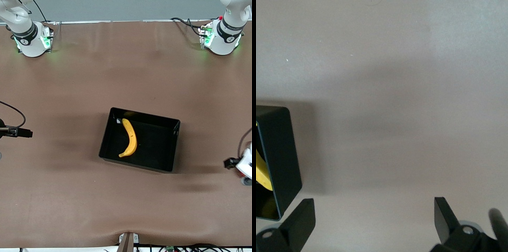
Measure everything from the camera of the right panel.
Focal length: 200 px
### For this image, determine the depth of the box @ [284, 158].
0.436 meters

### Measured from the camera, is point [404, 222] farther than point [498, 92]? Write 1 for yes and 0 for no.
1

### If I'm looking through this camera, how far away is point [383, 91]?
0.396 meters

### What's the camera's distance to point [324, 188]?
0.513 meters

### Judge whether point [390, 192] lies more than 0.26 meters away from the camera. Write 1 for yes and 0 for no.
1

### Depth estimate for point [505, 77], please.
0.341 meters

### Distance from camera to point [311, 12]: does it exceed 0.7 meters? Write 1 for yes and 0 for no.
0

